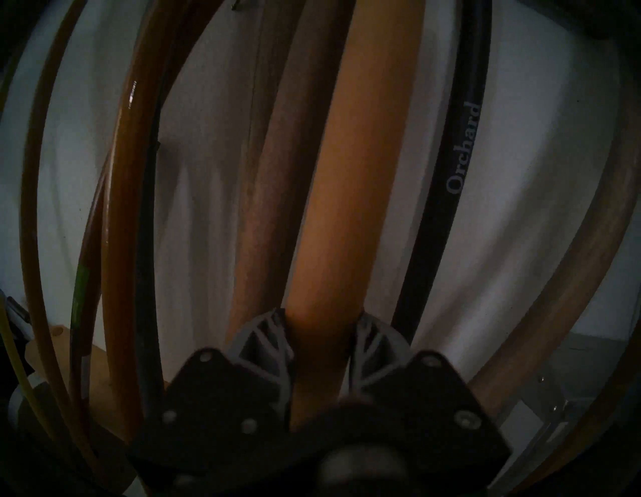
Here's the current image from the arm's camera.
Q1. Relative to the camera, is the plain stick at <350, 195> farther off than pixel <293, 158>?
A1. No.

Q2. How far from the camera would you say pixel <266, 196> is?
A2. 13.2 centimetres.

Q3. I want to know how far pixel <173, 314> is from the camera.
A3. Looks like 35.6 centimetres.

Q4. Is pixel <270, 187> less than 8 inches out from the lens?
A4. Yes.

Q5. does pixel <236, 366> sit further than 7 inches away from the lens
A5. No.

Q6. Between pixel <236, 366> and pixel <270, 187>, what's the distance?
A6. It's about 9.0 centimetres.

